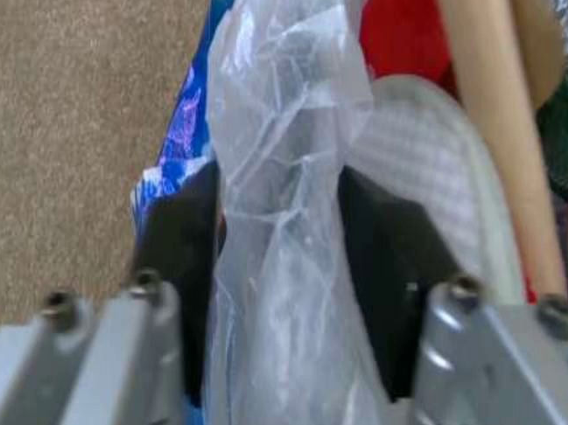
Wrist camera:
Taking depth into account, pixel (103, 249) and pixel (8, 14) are 0.16 m apart.
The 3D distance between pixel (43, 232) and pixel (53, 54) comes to 0.11 m.
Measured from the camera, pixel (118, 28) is 0.34 m away.
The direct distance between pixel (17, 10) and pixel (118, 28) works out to 0.08 m.
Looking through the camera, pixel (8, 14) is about 0.31 m away.
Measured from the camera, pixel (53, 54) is 0.32 m away.
